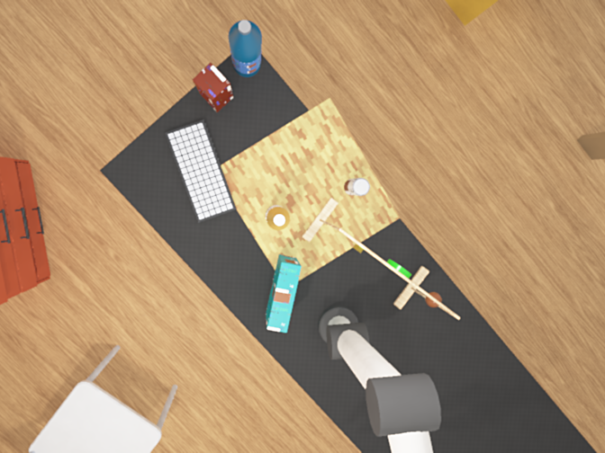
The camera depth at the keyboard located at column 200, row 171 is 1.4 m.
The vector from the keyboard located at column 200, row 171 to the box located at column 283, row 293 has a length of 0.5 m.
Relative to the camera, the bottle located at column 277, row 217 sits at a depth of 1.2 m.
Taking depth into account, the can located at column 356, row 186 and the spot at column 67, row 25 are 1.8 m apart.
Checking the spot at column 48, row 87 against the spot at column 194, row 159, the farther from the camera turns out to be the spot at column 48, row 87.
The estimated distance from the spot at column 221, row 196 to the spot at column 503, row 37 is 1.9 m.
For the spot at column 67, row 25 versus the spot at column 266, row 128, the deeper object is the spot at column 67, row 25.
